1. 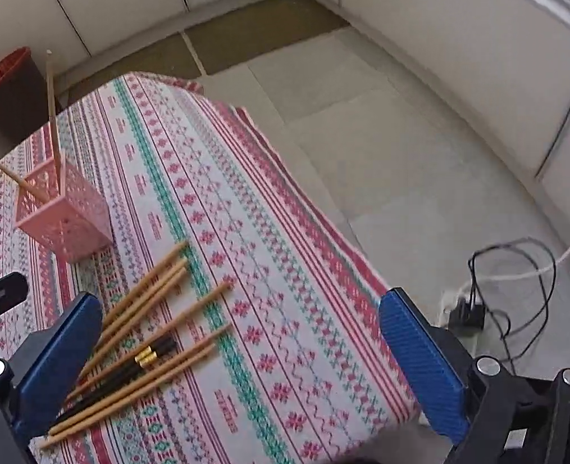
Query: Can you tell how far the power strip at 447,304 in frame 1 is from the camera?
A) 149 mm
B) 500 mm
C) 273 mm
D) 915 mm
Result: B
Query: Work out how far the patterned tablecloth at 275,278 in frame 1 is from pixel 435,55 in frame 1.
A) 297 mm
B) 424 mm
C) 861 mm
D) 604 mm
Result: D
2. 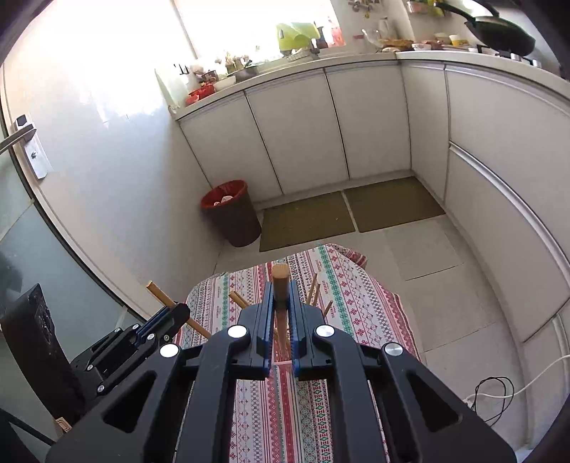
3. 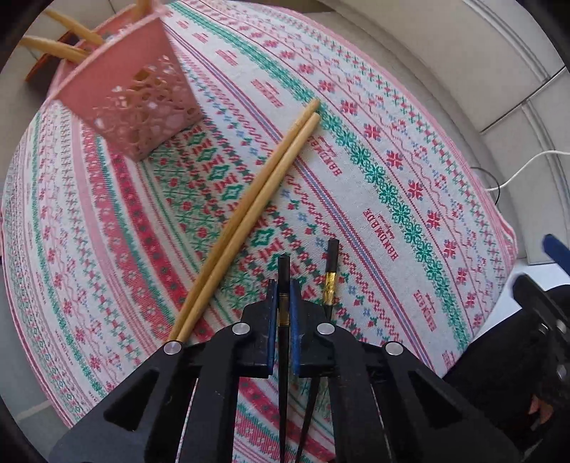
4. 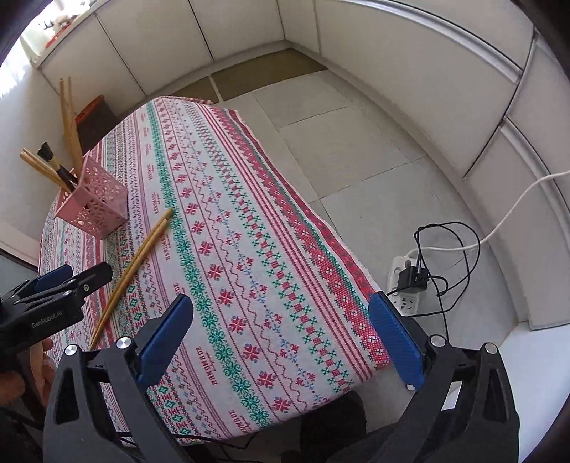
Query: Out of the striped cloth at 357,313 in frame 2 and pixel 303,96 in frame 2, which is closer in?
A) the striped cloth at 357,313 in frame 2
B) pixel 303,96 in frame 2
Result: A
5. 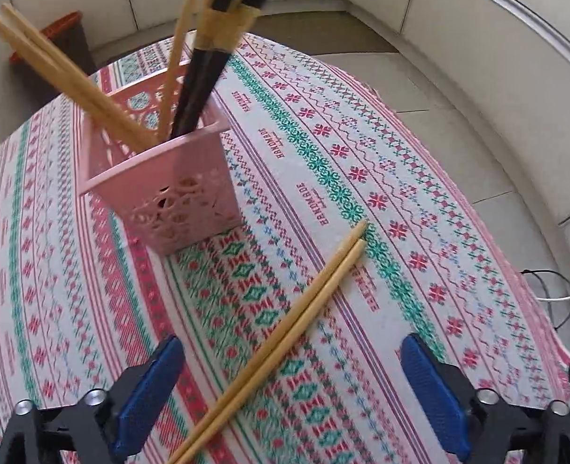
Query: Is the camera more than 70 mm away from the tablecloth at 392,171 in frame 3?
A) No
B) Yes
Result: B
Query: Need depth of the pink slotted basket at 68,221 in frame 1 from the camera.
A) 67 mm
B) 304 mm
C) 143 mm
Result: B
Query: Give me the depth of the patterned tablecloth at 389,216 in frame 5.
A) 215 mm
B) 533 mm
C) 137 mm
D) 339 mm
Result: A
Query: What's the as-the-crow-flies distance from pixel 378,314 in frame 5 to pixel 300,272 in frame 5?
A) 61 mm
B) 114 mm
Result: A
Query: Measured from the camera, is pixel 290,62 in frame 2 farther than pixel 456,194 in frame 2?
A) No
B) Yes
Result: B
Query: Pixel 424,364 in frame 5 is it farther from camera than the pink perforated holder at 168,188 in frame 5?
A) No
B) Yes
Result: A
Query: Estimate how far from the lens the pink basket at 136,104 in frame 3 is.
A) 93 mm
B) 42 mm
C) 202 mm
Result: A
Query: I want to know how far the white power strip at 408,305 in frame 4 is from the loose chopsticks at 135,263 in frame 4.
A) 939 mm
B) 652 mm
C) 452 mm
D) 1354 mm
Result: C
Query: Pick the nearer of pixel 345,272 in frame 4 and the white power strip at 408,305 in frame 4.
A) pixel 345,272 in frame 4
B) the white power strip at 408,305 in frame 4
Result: A
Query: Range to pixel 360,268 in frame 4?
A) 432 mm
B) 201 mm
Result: B
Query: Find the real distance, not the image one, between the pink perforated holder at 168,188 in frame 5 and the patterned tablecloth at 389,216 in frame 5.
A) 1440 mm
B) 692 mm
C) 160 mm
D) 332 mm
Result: C
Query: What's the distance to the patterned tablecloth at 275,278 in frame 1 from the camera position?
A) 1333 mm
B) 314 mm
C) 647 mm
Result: B
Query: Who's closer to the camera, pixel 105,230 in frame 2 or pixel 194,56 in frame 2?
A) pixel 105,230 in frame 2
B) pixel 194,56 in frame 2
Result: A
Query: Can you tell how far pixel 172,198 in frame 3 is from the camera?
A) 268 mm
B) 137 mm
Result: B
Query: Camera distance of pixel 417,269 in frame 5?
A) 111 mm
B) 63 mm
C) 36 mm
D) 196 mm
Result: D
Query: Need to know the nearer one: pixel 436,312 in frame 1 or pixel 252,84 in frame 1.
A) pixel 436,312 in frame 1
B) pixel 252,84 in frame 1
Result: A
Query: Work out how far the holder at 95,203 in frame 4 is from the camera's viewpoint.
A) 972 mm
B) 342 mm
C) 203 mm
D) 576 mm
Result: C
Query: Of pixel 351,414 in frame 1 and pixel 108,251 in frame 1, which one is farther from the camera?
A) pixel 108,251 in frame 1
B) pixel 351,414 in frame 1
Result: A
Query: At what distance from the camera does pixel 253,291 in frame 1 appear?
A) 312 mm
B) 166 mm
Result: A
